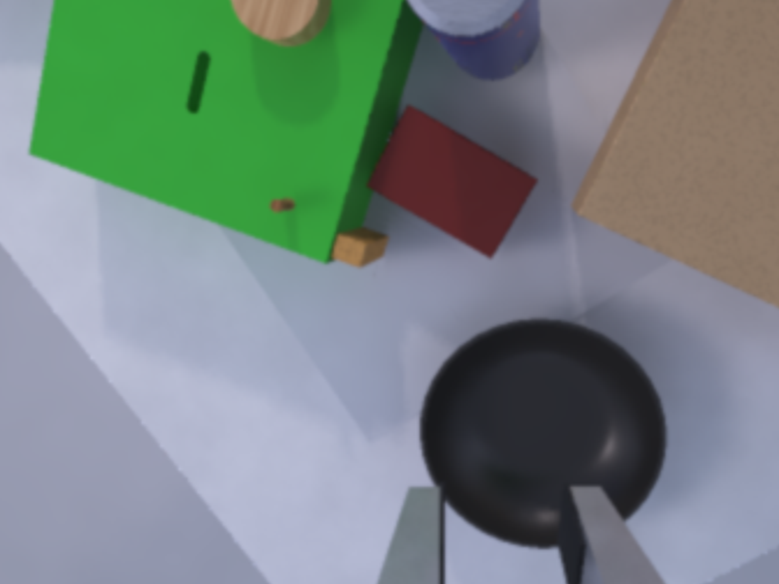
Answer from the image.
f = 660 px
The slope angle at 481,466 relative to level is 36°.
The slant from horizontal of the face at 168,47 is 0°.
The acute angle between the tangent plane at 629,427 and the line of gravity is 48°.
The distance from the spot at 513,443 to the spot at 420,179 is 7.0 in.
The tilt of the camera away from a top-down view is 17°.
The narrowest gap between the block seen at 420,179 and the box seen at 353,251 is 1.0 in.
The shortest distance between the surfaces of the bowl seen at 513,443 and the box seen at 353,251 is 2.8 in.
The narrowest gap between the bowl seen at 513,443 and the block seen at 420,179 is 1.5 in.
